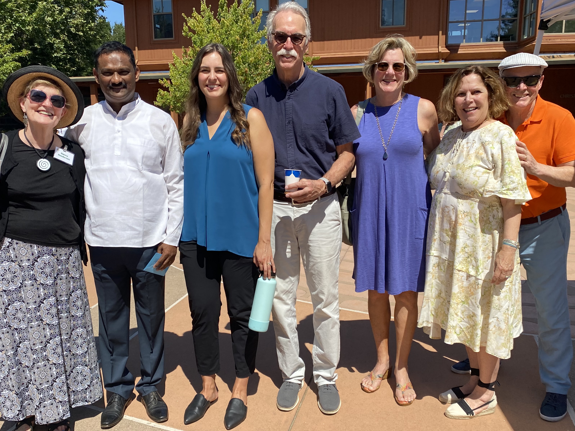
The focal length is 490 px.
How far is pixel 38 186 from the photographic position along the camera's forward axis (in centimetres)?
247

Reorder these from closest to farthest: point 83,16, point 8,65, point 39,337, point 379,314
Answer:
point 39,337 → point 379,314 → point 8,65 → point 83,16

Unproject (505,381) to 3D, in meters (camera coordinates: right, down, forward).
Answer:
(1.43, 1.09, 3.23)

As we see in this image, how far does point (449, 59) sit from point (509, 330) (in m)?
18.1

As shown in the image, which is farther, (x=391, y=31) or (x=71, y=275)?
(x=391, y=31)

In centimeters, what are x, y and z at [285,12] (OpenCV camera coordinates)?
(-1, -112, 273)

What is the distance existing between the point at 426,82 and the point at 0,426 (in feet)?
65.0

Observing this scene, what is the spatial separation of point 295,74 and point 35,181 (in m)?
1.52

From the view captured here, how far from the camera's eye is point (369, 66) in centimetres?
294

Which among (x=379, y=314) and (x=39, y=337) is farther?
(x=379, y=314)

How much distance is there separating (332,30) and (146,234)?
711 inches

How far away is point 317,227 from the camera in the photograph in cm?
287

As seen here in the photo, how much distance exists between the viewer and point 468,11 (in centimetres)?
1856

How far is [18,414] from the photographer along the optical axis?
2513 mm

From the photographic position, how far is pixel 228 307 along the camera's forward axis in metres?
2.90

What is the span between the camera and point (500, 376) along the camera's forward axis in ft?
10.8

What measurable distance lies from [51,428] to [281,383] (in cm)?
142

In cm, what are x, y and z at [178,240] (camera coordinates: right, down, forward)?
(-62, 14, 277)

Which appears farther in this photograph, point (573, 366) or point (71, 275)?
point (573, 366)

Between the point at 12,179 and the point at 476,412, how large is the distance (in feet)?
9.30

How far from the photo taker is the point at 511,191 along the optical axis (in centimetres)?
253

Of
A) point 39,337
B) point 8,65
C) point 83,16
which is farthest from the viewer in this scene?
point 83,16

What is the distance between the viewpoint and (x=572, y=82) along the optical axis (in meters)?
20.4
